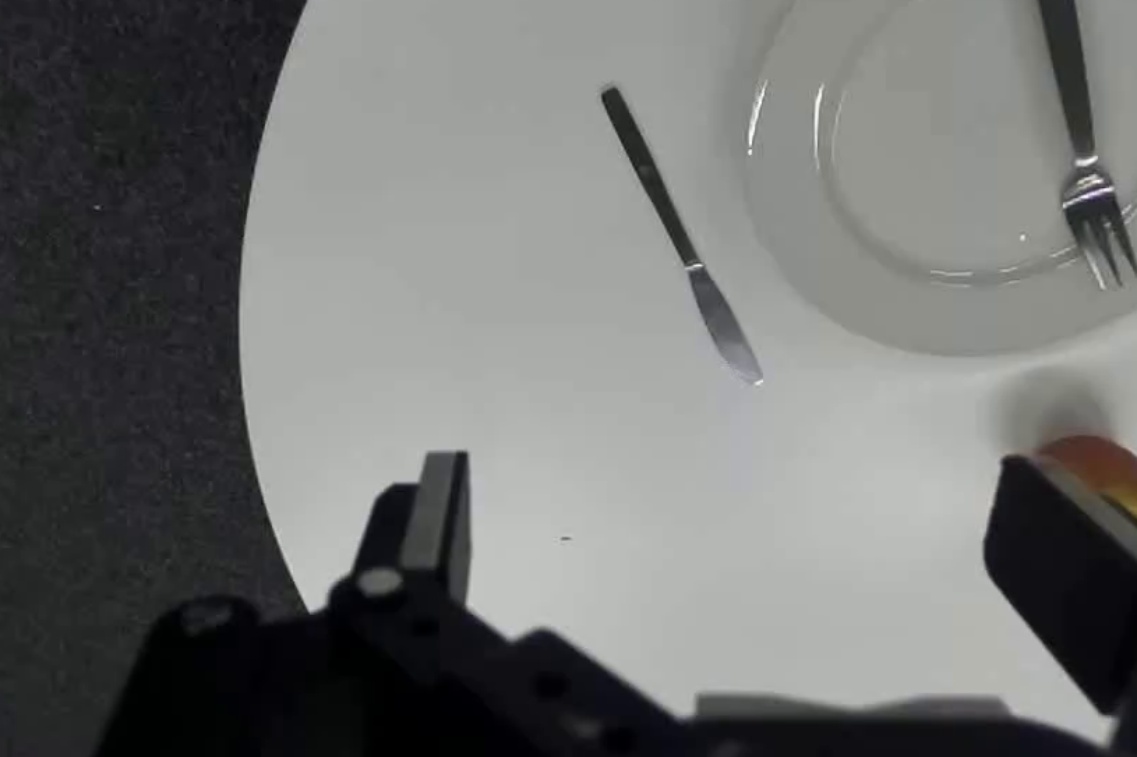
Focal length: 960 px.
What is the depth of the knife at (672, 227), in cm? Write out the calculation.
True size: about 20.0 cm
Edges: (602, 91), (753, 384)
Size in the image = sqrt((753 - 602)^2 + (384 - 91)^2) = 330 px
Distance from the camera = focal length * true size / size in the image = 960 * 20.0 / 330 = 58.2 cm
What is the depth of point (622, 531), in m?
0.66
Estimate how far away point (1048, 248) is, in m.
0.51
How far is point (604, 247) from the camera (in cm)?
55.3
